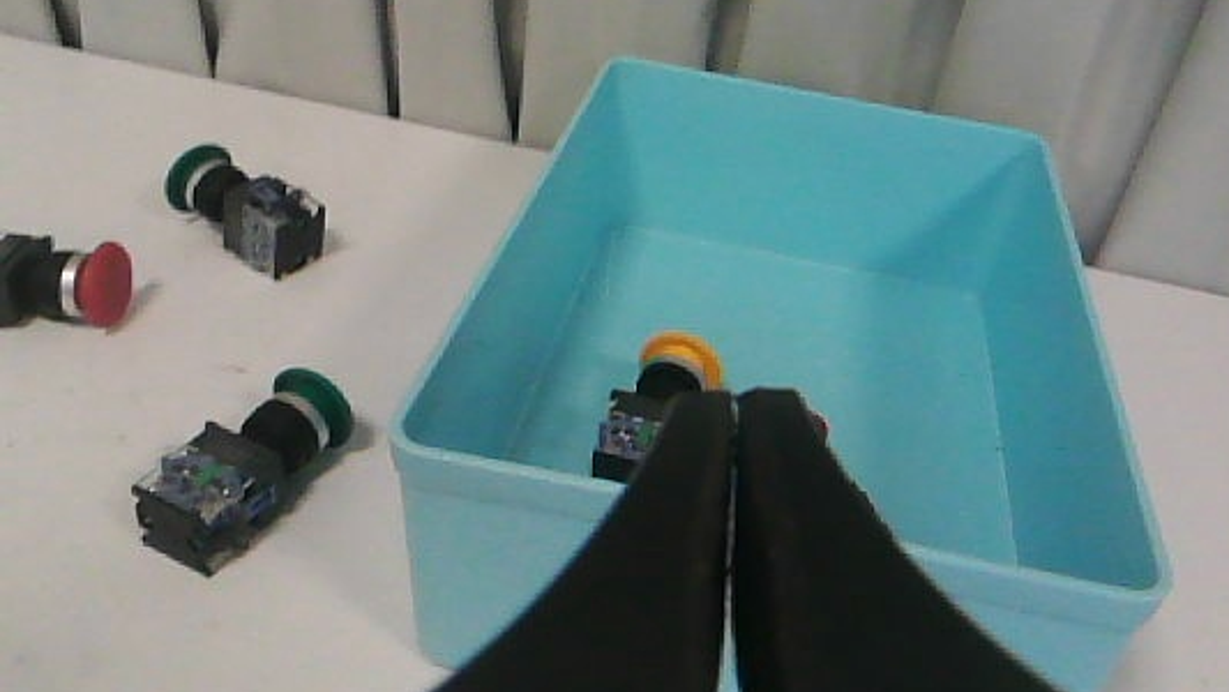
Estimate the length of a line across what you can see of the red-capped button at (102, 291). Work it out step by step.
Real span ≈ 3.7 cm
Edge pixels: (102, 243), (102, 326)
Span in the image = 326 - 243 = 83 px
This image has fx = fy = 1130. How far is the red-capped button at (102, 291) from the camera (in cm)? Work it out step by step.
Distance from the camera = focal length * real span / span in the image = 1130 * 3.7 / 83 = 50.4 cm
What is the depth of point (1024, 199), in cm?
58.7
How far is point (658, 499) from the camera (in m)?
0.089
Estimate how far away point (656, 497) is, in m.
0.089
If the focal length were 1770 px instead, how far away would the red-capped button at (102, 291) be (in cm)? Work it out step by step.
Distance from the camera = focal length * real span / span in the image = 1770 * 3.7 / 83 = 78.9 cm
